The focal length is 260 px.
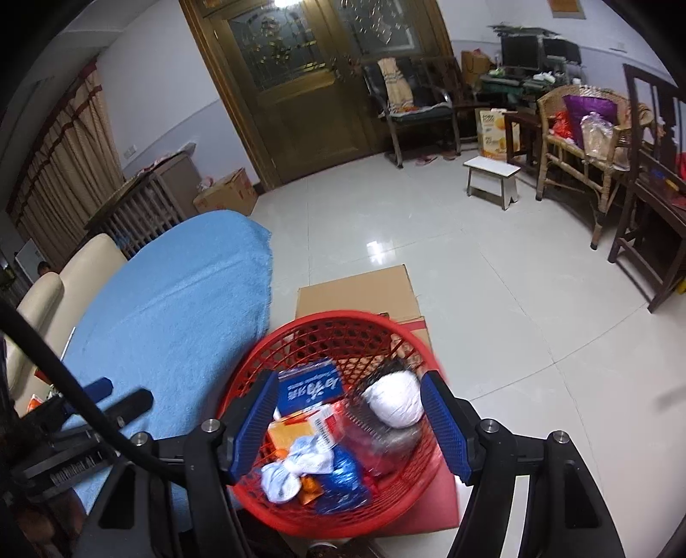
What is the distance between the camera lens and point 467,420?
0.08 metres

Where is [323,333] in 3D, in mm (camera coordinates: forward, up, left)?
(309, -38, 27)

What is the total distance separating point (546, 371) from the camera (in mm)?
619

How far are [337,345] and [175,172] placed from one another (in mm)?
2285

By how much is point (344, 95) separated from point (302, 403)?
99.61 inches

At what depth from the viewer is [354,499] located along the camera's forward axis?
0.20m

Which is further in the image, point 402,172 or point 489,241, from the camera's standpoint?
point 402,172

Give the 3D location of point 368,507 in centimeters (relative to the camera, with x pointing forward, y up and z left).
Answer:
(19.1, -19.3, -2.1)

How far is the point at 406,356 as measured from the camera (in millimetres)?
259

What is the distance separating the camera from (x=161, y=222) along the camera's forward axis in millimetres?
1742

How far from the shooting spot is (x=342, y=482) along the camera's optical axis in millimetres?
213

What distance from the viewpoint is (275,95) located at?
1.77m

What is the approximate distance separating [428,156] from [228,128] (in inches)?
71.83

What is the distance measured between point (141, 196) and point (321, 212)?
152.6cm

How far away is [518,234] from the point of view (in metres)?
1.04

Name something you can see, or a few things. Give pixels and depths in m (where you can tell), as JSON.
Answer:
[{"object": "blue printed box", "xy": [311, 386], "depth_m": 0.289}, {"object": "wicker chair", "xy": [579, 142]}, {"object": "small white stool", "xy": [494, 171], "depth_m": 1.099}, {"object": "blue wrapper", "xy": [343, 479], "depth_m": 0.214}, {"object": "white crumpled ball", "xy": [397, 401], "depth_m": 0.231}, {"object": "orange-and-white carton", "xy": [300, 429], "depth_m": 0.254}]

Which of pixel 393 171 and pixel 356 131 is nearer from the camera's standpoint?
pixel 393 171

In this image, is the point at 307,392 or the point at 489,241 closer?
the point at 307,392
